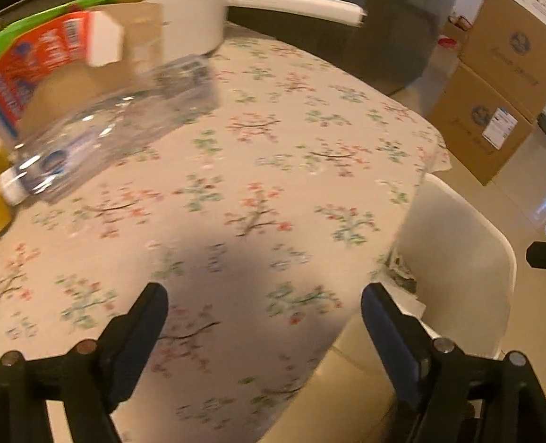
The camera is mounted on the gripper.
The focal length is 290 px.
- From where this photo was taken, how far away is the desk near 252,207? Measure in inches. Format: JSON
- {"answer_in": 9.2}
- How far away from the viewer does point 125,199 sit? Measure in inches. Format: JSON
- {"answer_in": 8.6}
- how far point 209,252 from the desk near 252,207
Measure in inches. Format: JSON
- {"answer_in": 2.1}
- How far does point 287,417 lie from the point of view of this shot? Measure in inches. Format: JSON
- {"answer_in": 15.9}
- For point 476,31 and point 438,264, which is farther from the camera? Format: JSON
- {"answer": "point 476,31"}
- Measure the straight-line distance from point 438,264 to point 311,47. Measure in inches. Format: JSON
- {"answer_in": 19.8}
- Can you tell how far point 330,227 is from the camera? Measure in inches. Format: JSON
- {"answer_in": 9.3}
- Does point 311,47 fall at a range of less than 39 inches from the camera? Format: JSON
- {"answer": true}
